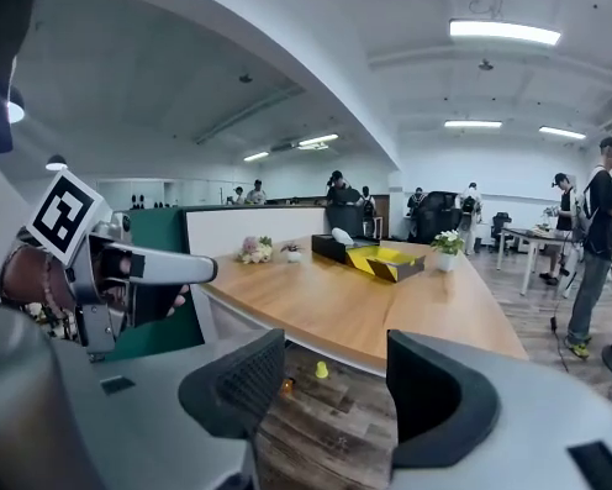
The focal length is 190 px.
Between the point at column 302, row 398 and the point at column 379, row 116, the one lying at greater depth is the point at column 379, row 116.
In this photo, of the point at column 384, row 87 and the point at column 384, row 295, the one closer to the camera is the point at column 384, row 295.
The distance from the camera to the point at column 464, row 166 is 336 centimeters.
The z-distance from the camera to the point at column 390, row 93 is 292 centimeters.
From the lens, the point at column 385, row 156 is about 354 centimeters away.
